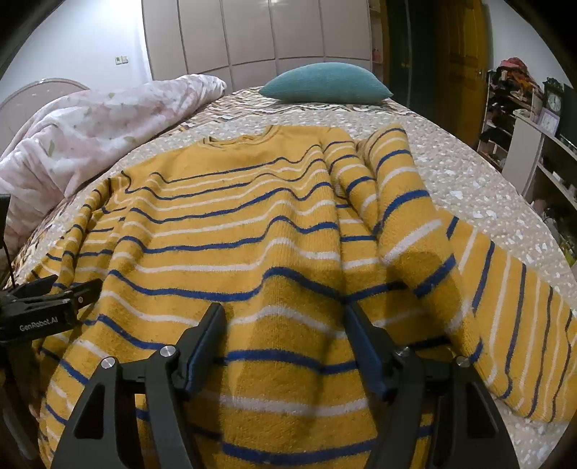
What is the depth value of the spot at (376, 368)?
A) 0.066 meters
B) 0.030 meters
A
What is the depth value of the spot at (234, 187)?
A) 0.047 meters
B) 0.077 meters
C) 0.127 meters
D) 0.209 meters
D
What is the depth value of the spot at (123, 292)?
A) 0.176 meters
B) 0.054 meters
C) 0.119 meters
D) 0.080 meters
C
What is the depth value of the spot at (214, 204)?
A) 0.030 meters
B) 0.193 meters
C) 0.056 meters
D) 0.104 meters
B
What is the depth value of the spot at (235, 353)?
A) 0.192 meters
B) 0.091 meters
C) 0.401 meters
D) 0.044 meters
B
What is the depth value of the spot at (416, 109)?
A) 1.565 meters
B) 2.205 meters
B
